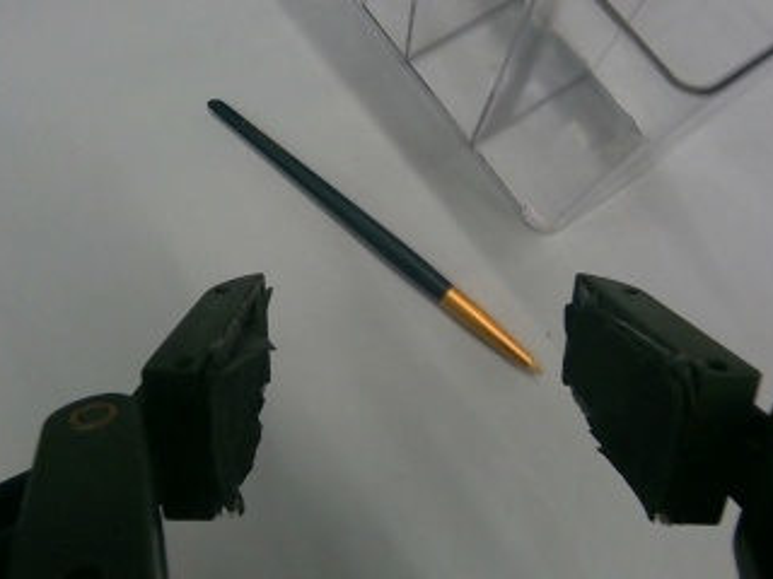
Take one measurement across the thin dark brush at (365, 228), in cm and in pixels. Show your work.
Physical size ≈ 15.0 cm
Edge pixels: (210, 100), (538, 371)
Size in the image = √((538 − 210)² + (371 − 100)²) = 425 px
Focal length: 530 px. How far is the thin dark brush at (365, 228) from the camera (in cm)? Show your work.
Depth = focal length × physical size / size in the image = 530 × 15.0 / 425 = 18.7 cm
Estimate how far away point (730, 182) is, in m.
0.19
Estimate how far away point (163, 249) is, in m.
0.18
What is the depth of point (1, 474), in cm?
16.5
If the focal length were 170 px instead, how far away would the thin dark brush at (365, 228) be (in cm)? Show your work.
Depth = focal length × physical size / size in the image = 170 × 15.0 / 425 = 6.0 cm
